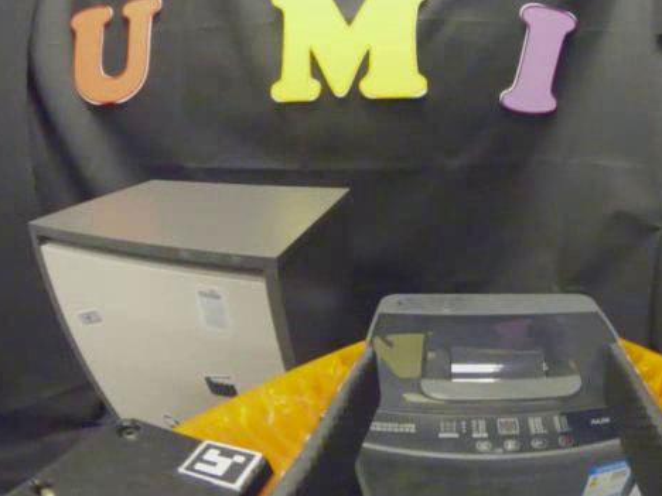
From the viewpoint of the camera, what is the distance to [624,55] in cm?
42.4

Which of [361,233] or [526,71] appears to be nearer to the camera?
[526,71]

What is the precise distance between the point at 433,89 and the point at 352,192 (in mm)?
171

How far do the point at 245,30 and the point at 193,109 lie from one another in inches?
5.08

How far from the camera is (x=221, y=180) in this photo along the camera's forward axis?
1.882 feet

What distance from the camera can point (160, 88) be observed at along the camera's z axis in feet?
1.76

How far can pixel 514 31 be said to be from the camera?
43.8 cm

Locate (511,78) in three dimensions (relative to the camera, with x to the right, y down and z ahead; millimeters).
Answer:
(201, -226, 464)

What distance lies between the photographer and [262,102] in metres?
0.52

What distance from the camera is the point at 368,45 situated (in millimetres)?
471

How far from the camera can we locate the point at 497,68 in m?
0.46

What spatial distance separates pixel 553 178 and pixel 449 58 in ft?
0.70

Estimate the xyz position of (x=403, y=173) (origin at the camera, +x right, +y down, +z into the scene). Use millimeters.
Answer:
(86, -102, 532)

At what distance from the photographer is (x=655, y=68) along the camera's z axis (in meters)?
0.42

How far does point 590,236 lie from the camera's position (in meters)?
0.52

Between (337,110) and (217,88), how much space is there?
160mm

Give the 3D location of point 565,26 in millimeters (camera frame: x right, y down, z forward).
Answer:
(259, -299, 421)

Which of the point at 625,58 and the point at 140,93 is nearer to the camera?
the point at 625,58

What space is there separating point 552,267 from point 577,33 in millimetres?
354

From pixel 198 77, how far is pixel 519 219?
18.02 inches
